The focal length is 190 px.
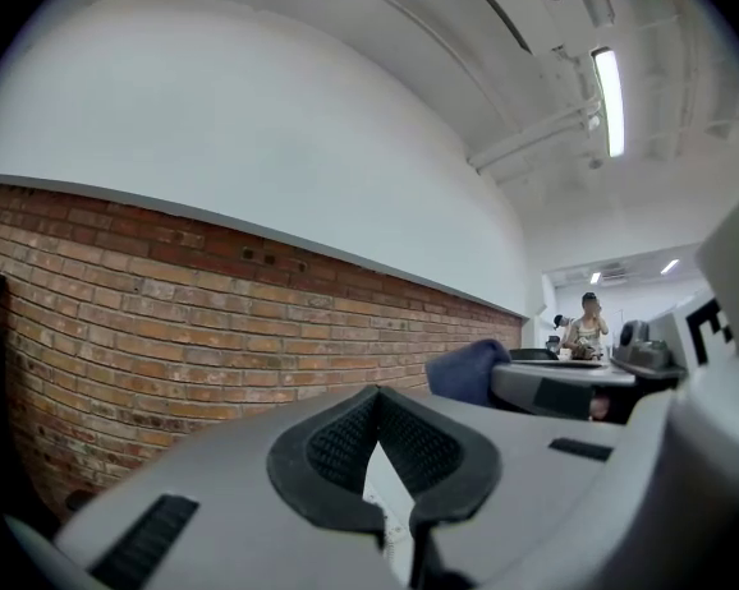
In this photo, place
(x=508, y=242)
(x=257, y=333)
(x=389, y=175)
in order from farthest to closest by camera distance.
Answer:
(x=508, y=242)
(x=389, y=175)
(x=257, y=333)

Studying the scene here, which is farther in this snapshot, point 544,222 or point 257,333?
point 544,222

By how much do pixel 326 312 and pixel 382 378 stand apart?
41.1 centimetres

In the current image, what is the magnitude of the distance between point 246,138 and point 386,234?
632 mm

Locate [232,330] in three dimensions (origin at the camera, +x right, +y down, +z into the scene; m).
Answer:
(-0.442, 0.114, 0.547)

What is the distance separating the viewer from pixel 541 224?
230.0 cm

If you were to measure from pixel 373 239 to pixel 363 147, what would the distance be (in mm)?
470

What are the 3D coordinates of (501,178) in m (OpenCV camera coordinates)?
(1.708, -1.525, 1.954)

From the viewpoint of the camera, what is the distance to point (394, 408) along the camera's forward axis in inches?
3.45

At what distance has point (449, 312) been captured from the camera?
121.2 cm

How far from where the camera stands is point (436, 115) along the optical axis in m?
1.332

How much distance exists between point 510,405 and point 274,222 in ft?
2.096

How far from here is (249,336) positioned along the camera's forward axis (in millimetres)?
578

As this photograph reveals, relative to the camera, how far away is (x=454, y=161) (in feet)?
4.348

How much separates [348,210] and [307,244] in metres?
0.205

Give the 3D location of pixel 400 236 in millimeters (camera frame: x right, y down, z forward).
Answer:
(137, -258, 822)

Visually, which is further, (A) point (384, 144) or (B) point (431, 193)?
(B) point (431, 193)

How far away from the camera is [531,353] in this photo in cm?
82.1

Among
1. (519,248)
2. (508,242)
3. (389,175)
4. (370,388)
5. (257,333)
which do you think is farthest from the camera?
(519,248)

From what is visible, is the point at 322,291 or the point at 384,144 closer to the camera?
the point at 322,291

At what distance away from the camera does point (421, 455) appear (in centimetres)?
6.4

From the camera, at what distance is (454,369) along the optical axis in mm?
139

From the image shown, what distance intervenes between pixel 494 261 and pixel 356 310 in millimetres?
1365
